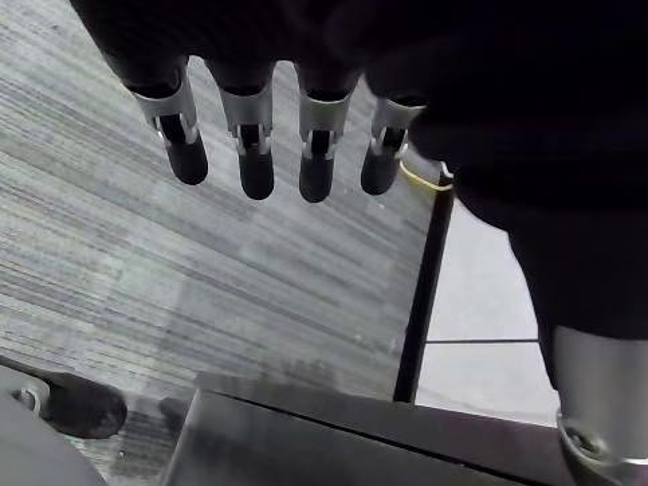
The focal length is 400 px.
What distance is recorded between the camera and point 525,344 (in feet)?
2.026

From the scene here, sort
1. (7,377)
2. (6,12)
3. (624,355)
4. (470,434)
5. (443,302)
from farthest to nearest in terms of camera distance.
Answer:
(443,302) > (6,12) > (7,377) > (470,434) > (624,355)

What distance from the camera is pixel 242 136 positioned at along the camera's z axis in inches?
6.45

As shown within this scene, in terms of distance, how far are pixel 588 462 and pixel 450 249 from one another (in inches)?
30.61

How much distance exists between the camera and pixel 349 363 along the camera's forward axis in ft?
2.394

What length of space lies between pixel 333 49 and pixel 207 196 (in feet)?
2.049

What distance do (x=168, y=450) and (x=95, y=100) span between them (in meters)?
0.501

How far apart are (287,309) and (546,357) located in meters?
0.632

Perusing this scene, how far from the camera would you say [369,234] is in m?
0.804

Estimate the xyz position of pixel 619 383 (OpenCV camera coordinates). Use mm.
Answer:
(45, 21, 61)

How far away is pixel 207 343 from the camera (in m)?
0.613

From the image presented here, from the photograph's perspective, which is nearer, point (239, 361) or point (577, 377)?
point (577, 377)

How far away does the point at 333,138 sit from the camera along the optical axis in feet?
0.492

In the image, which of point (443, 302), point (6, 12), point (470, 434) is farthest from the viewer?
point (443, 302)

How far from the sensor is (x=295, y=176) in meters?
0.740

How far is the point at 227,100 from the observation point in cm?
14.9

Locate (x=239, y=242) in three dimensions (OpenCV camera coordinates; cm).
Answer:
(-13.5, -0.1, 66.7)

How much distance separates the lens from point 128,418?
1.807ft

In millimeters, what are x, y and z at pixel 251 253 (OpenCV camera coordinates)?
(-117, 16, 673)

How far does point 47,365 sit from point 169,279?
6.94 inches

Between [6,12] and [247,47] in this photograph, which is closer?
[247,47]

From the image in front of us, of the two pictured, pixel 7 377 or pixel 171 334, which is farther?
pixel 171 334
